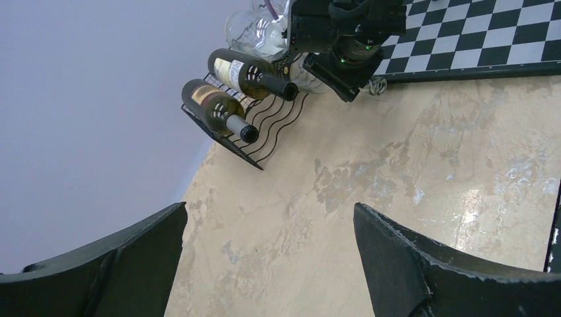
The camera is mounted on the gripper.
> How far forward is the bottle at [215, 107], measured from the fingertips along where the gripper points? (Unit: cm)
33.0 cm
> how much do we shift the wrist sideways to center the fingers on the bottle at [215, 107]
(Unit: cm)
11.5 cm left
